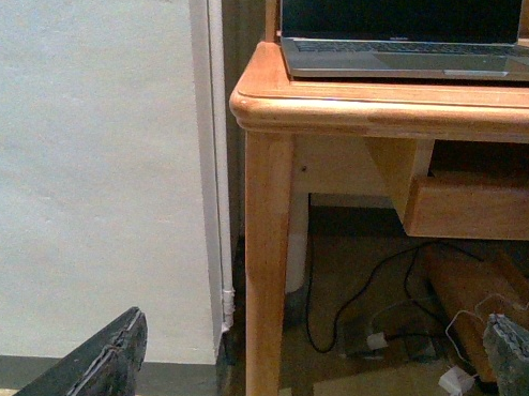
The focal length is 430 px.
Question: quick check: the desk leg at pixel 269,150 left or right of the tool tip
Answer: Going by the photo, left.

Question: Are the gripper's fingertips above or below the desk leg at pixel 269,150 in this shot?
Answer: In the shot, the gripper's fingertips are below the desk leg at pixel 269,150.

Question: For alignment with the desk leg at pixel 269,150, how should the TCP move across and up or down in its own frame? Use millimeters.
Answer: It's 14 mm left and 39 mm down in the gripper's frame.

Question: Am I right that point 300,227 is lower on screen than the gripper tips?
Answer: No.

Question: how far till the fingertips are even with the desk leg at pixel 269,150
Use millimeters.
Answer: Estimated 245 mm.

